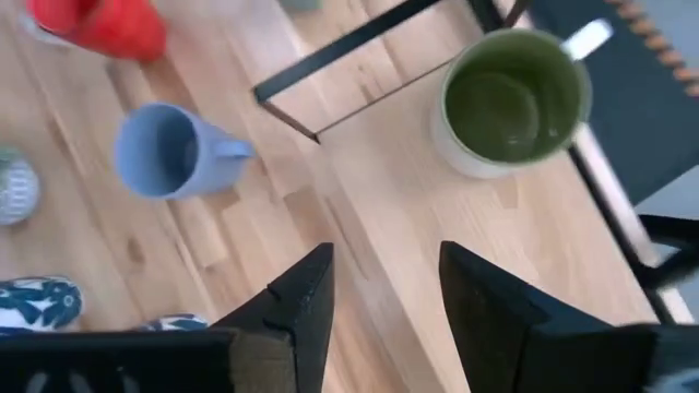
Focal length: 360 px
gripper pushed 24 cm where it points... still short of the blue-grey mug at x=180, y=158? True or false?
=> true
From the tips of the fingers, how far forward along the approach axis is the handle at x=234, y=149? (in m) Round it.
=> I'd say 0.22 m.
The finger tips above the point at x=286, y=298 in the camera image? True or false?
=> True.
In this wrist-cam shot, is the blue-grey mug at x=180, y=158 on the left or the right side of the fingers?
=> Left, that's it.
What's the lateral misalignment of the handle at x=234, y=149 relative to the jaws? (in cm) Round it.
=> 12 cm to the left to line up with the handle at x=234, y=149.
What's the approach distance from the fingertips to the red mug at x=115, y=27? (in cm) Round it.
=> 28 cm more.
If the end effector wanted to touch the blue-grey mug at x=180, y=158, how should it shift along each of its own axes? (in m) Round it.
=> The TCP reaches the blue-grey mug at x=180, y=158 after a tool-frame translation of 0.21 m to the left, 0.04 m down and 0.30 m forward.
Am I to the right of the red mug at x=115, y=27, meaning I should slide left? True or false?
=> true
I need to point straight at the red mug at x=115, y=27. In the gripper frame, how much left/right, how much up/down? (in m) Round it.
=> The in-plane displacement from the gripper axis to the red mug at x=115, y=27 amounts to 0.24 m to the left and 0.09 m up.
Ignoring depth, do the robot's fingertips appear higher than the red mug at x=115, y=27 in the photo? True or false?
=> False.
